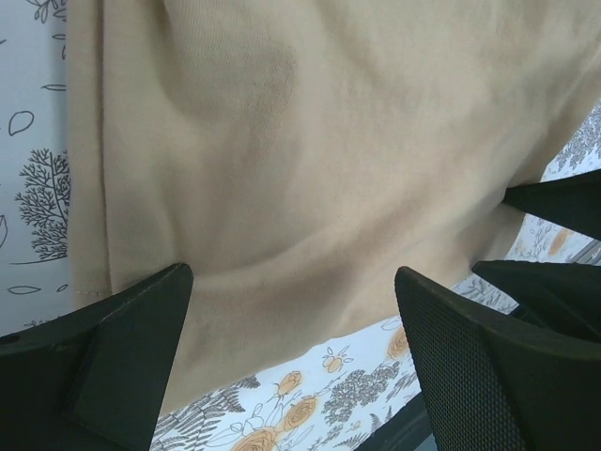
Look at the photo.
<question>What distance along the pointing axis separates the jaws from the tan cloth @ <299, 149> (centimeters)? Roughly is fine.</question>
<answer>4 centimeters in the pointing direction.</answer>
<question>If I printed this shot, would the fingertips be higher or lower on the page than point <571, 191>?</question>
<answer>The fingertips are lower in the shot.</answer>
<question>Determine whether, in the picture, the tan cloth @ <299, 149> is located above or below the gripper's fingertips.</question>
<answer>The tan cloth @ <299, 149> appears above the gripper's fingertips in the picture.</answer>
